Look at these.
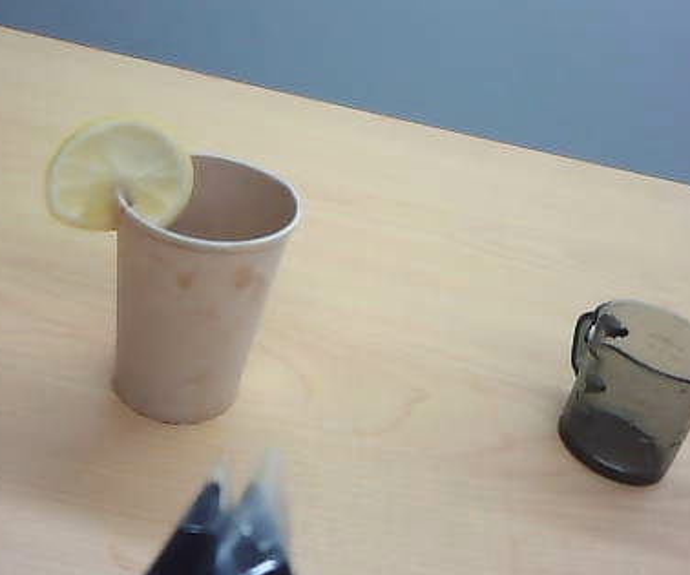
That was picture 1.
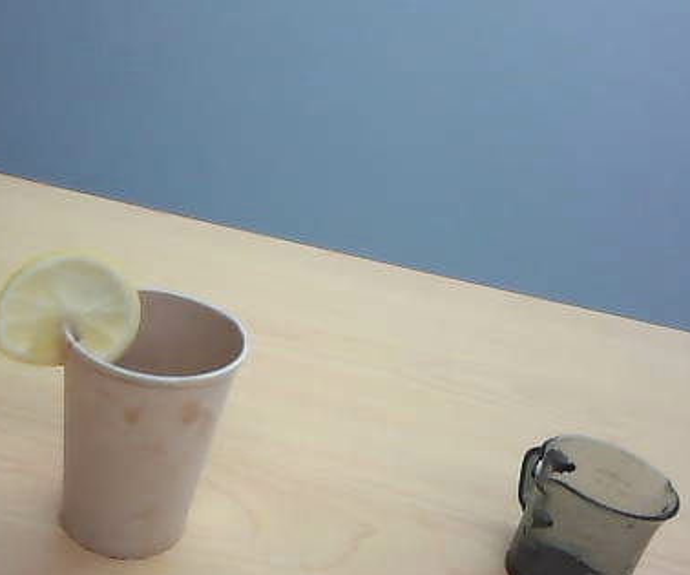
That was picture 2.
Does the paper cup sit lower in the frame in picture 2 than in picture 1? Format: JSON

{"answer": "yes"}

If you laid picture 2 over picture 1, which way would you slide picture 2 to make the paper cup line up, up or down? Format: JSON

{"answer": "up"}

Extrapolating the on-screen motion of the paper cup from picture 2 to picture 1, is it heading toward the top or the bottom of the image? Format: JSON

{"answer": "the top"}

